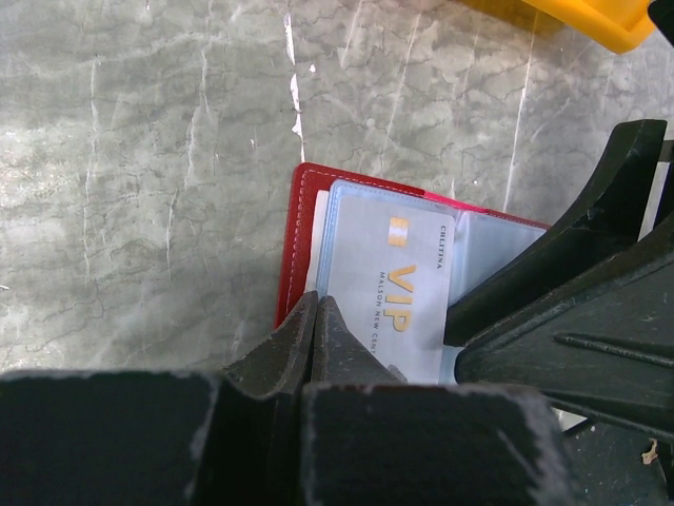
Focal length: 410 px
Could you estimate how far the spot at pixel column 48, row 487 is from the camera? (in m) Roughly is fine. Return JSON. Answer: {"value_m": 0.03}
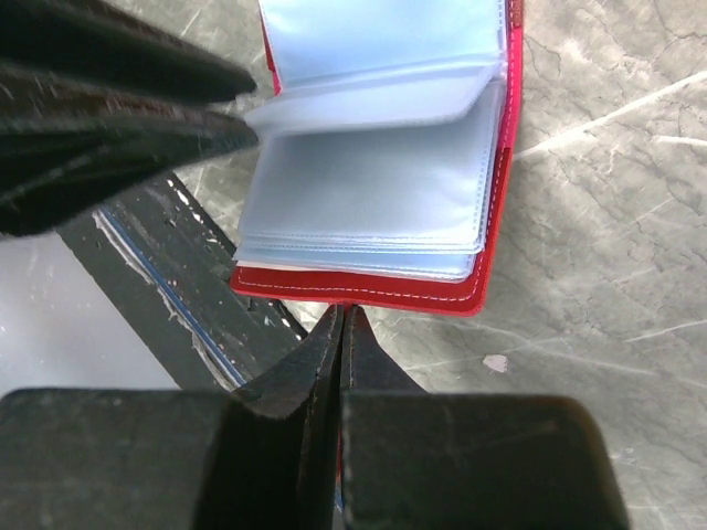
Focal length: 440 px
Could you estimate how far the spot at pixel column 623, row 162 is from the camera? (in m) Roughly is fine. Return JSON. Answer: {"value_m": 0.14}
